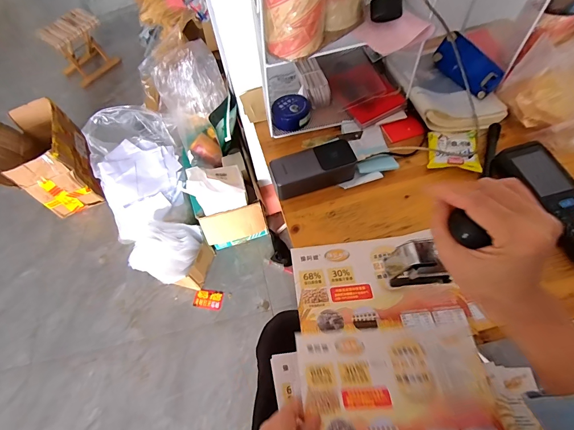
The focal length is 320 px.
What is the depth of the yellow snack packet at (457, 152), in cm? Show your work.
Opposite edges: (426, 165), (481, 165)
True size ≈ 8.7 cm
Size in the image = 481 − 426 = 55 px
Distance from the camera = focal length × true size / size in the image = 320 × 8.7 / 55 = 50.6 cm
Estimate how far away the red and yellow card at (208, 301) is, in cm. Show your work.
Opposite edges: (193, 300), (222, 300)
True size ≈ 9.4 cm
Size in the image = 222 − 193 = 29 px
Distance from the camera = focal length × true size / size in the image = 320 × 9.4 / 29 = 103.7 cm
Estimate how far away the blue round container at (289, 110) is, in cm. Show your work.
Opposite edges: (271, 109), (311, 109)
True size ≈ 7.7 cm
Size in the image = 311 − 271 = 40 px
Distance from the camera = focal length × true size / size in the image = 320 × 7.7 / 40 = 61.6 cm
